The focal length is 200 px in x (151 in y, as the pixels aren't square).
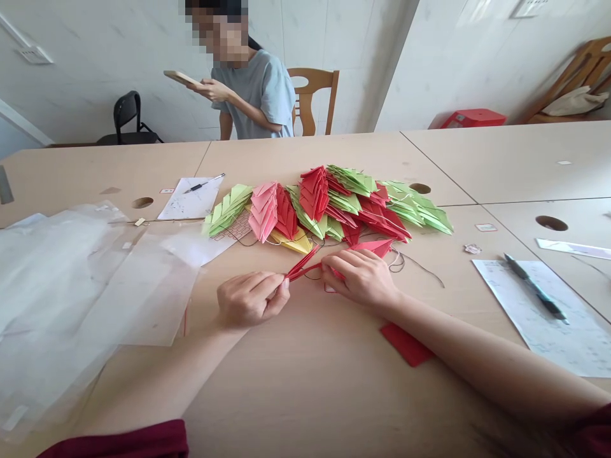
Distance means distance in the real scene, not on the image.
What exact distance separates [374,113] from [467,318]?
72.82 inches

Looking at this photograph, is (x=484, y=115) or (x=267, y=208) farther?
(x=484, y=115)

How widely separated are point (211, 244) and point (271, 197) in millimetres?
178

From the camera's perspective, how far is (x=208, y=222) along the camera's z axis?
40.8 cm

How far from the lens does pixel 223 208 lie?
44.5 cm

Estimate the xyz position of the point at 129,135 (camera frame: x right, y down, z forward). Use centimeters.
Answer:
(-137.3, -96.4, 147.5)

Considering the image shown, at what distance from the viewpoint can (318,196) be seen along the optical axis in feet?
1.27

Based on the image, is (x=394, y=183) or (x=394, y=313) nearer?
(x=394, y=313)

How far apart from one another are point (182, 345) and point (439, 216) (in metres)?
0.54

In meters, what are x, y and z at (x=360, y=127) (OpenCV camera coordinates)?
(0.444, -1.102, 1.663)

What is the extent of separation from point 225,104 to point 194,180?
27.24 inches

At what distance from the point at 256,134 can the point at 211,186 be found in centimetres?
60.0

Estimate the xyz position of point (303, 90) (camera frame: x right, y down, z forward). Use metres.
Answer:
(-0.014, -0.893, 0.973)

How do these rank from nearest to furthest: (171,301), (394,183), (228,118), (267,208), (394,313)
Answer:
(394,313) → (171,301) → (267,208) → (394,183) → (228,118)

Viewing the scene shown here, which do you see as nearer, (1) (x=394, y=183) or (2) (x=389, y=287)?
(2) (x=389, y=287)

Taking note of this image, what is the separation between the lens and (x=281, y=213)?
1.365 feet

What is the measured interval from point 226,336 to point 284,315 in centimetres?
8.9

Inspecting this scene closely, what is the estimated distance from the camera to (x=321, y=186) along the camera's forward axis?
403 millimetres

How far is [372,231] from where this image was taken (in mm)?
430

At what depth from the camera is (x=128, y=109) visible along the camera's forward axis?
1220mm

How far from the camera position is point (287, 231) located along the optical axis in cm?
38.2

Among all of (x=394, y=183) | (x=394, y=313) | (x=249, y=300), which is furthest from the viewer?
(x=394, y=183)

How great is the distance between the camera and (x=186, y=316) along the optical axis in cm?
30.3
